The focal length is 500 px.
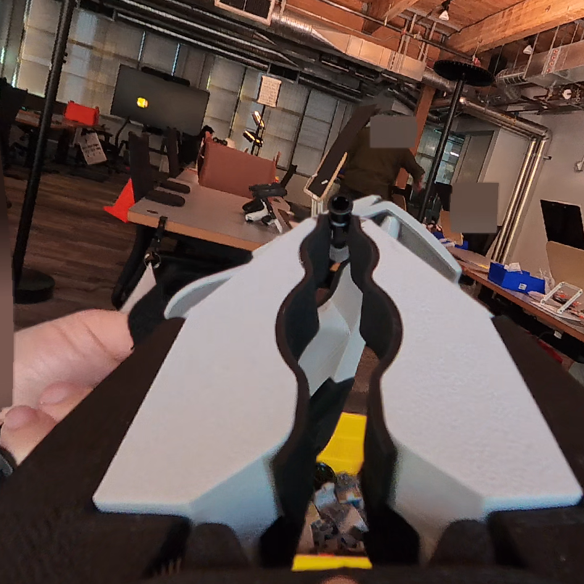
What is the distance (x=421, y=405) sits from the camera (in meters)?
0.08

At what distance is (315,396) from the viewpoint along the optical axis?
0.18 meters

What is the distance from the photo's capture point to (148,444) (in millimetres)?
76

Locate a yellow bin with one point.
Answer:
(342,443)

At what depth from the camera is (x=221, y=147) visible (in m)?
2.81

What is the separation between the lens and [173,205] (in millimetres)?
1859

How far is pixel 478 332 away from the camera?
89mm

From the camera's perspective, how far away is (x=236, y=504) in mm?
70

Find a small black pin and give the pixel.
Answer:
(340, 209)

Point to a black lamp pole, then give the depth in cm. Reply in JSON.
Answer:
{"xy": [56, 81], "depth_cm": 247.6}

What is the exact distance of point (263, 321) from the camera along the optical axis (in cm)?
9.6
